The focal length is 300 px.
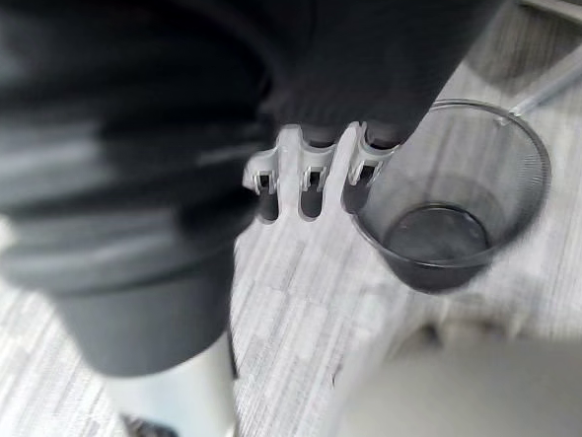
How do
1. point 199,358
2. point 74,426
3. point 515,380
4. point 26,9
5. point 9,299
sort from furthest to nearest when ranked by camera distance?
point 9,299 > point 74,426 > point 515,380 > point 199,358 > point 26,9

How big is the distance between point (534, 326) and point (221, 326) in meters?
0.595

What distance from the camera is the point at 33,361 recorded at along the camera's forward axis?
2.885 ft

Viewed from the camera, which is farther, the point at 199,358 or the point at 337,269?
the point at 337,269

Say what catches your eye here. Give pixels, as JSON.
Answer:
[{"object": "metal table leg", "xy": [562, 62]}, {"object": "small black mesh bin", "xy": [453, 219]}]

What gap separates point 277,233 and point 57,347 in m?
0.768

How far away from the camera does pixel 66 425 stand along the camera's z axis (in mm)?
739

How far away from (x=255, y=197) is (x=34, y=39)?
0.041 m

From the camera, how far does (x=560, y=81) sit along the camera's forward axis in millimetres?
557

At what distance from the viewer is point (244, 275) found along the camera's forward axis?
70.2cm

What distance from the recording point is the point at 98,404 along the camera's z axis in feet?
2.372

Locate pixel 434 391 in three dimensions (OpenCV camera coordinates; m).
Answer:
(0.087, 0.105, 0.175)

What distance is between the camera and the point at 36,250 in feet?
0.151

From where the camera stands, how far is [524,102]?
0.578m

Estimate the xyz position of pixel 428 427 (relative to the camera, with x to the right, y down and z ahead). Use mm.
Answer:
(77, 118, 161)

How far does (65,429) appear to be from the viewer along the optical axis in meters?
0.736

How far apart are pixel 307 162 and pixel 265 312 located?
1.897 feet

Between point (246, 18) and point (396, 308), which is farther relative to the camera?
point (396, 308)
